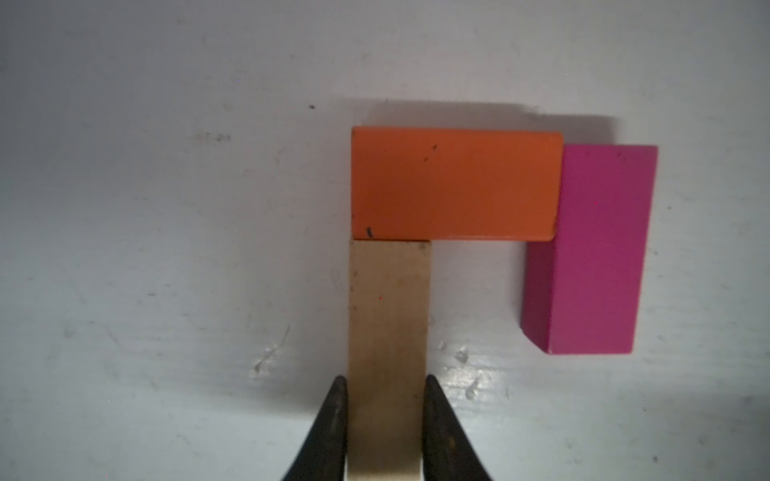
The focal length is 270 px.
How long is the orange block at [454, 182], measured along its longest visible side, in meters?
0.059 m.

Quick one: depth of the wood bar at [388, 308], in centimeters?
8.0 cm.

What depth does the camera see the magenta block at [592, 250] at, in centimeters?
8.0 cm.

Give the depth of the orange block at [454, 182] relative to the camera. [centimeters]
7.6 cm.

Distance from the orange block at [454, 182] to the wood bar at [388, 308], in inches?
1.5 in.

